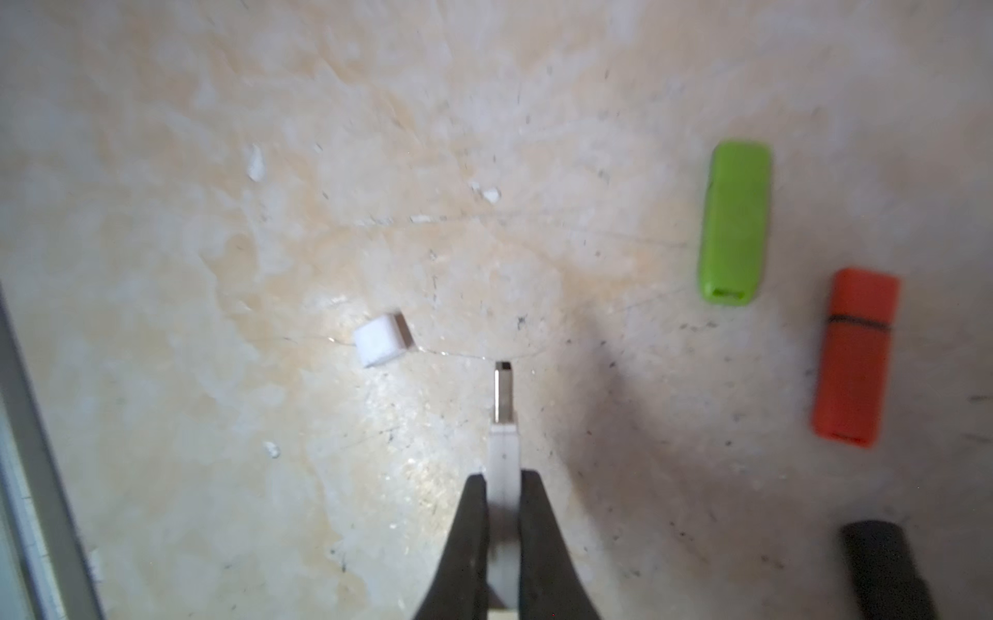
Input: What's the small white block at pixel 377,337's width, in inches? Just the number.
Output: 0.8
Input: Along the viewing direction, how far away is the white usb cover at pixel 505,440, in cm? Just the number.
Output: 8.5
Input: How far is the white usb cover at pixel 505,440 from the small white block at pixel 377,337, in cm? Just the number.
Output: 8.3
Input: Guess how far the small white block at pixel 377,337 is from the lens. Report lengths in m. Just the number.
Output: 0.146
